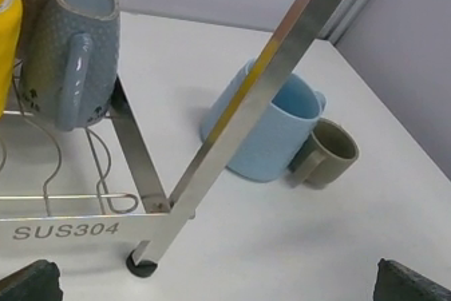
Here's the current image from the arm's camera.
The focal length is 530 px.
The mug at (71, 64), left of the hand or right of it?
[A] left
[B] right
[A]
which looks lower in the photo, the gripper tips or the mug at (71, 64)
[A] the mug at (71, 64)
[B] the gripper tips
[B]
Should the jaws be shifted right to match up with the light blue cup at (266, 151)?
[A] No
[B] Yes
[B]
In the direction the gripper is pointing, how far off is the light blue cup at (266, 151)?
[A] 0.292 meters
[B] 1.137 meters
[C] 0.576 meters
[A]
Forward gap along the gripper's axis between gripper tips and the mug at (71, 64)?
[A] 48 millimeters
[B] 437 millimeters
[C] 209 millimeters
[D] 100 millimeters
[C]
